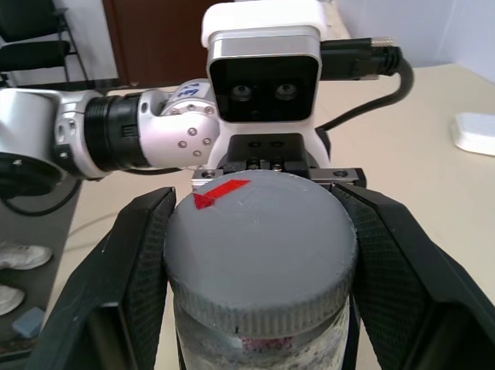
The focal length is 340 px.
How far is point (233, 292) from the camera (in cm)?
6.7
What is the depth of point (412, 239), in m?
0.066
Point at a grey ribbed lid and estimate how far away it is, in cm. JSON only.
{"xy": [261, 261], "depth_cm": 7.2}
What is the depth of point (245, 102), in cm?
14.1
